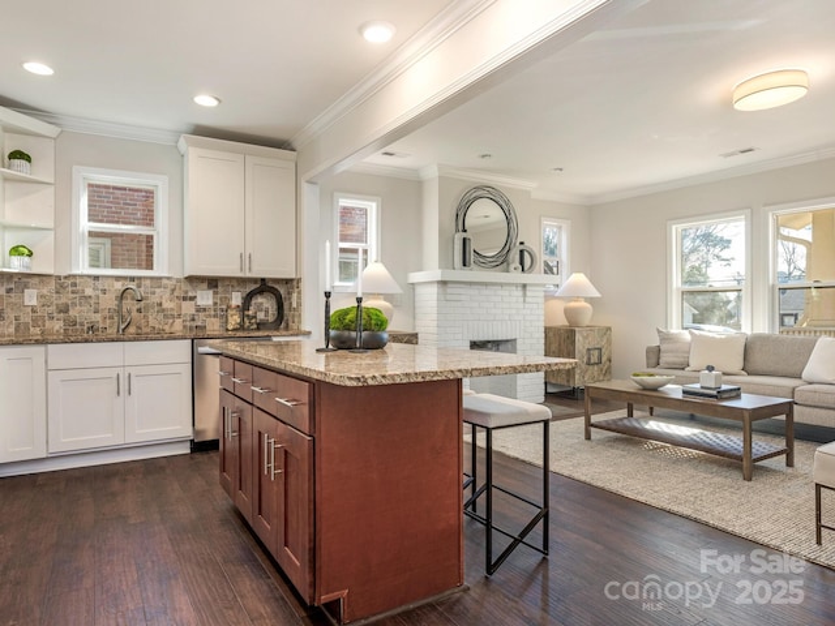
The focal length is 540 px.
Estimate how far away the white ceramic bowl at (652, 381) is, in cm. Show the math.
Edges: (630, 377), (673, 380)
Real size ≈ 31.5 cm
Apparent size = √((673 - 630)² + (380 - 377)²) = 43 px
Distance from the camera = focal length · real size / apparent size = 540 · 31.5 / 43 = 395.6 cm
